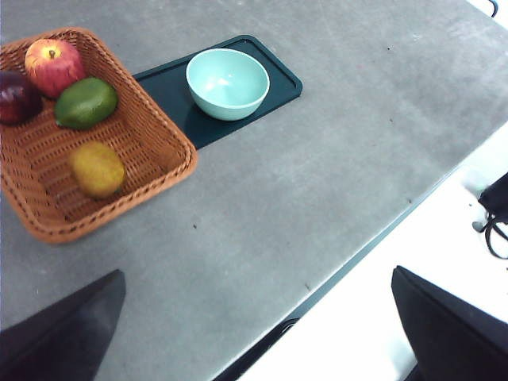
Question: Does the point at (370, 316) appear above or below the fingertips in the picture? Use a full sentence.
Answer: In the picture, the point at (370, 316) is below the fingertips.

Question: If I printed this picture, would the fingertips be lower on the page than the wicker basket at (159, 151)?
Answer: Yes.

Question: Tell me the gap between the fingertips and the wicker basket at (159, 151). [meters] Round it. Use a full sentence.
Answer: The wicker basket at (159, 151) sits 0.38 meters from the gripper's fingertips.

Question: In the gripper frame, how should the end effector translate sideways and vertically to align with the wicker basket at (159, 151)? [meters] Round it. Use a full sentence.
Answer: The in-plane displacement from the gripper axis to the wicker basket at (159, 151) amounts to 0.13 meters left and 0.04 meters down.

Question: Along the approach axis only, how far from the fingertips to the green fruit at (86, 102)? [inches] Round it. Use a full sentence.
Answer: Only counting the approach direction, the green fruit at (86, 102) is forward of the fingertip plane by 14 inches.

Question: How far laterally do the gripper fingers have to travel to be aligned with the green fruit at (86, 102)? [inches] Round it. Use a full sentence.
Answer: The arm's lateral step to align the jaws with the green fruit at (86, 102) is 8 inches left.

